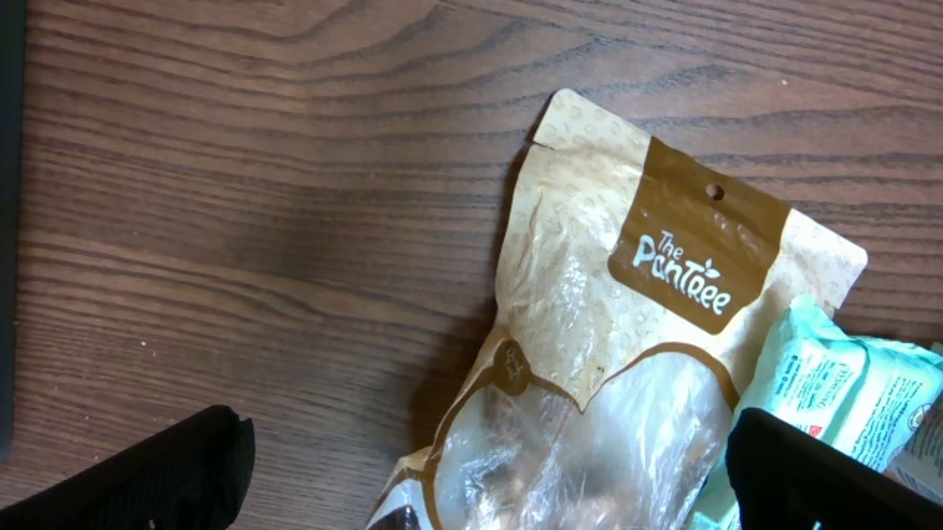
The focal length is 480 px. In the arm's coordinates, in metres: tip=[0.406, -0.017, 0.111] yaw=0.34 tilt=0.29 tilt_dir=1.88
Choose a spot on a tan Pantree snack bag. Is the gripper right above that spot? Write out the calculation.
Tan Pantree snack bag: pixel (659, 262)
Where the gripper would land: (469, 299)
Gap right in the image ≈ 0.072 m
Gap up in the image ≈ 0.021 m
Image right, in the arm's axes = (cos(yaw), sin(yaw)) = (cos(0.34), sin(0.34)) = (0.943, 0.333)
Image up, in the arm's axes = (-sin(yaw), cos(yaw)) = (-0.333, 0.943)
Move = gap right × image right + gap up × image up = 0.072 × (0.943, 0.333) + 0.021 × (-0.333, 0.943) = (0.061, 0.044) m
New position = tip + move = (0.406, -0.017) + (0.061, 0.044) = (0.467, 0.027) m
Length of the move = √(0.061² + 0.044²) = 0.075 m
Lined up (within 0.02 m)? 0.075 ≥ 0.02, so no
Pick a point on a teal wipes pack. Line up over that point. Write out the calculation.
Teal wipes pack: pixel (849, 387)
Where the gripper would land: (469, 299)
Gap right in the image ≈ 0.146 m
Gap up in the image ≈ -0.025 m
Image right, in the arm's axes = (cos(yaw), sin(yaw)) = (cos(0.34), sin(0.34)) = (0.943, 0.333)
Image up, in the arm's axes = (-sin(yaw), cos(yaw)) = (-0.333, 0.943)
Move = gap right × image right + gap up × image up = 0.146 × (0.943, 0.333) + (-0.025) × (-0.333, 0.943) = (0.146, 0.025) m
New position = tip + move = (0.406, -0.017) + (0.146, 0.025) = (0.552, 0.008) m
Length of the move = √(0.146² + 0.025²) = 0.148 m
Lined up already (within 0.02 m)? 0.148 ≥ 0.02, so no
